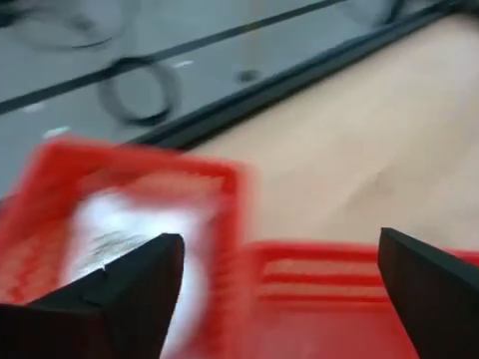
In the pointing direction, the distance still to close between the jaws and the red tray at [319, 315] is 6.4 centimeters.
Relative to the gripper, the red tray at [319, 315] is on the right.
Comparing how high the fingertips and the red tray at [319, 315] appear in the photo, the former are higher.
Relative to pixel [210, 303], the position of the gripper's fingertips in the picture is higher.
